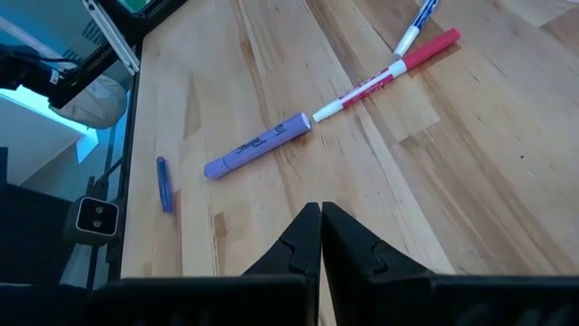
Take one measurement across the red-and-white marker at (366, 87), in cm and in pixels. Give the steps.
Actual size ≈ 13.7 cm
Edges: (314, 119), (458, 31)
Size in pixels = √((458 − 314)² + (119 − 31)²) = 169 px
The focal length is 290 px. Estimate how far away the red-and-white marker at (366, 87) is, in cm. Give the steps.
Depth = focal length × actual size ÷ size in pixels = 290 × 13.7 ÷ 169 = 23.5 cm
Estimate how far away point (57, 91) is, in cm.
64.8
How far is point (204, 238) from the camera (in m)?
0.286
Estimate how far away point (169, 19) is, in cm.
57.4
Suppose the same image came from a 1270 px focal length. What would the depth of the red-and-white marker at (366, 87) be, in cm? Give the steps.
Depth = focal length × actual size ÷ size in pixels = 1270 × 13.7 ÷ 169 = 103.0 cm
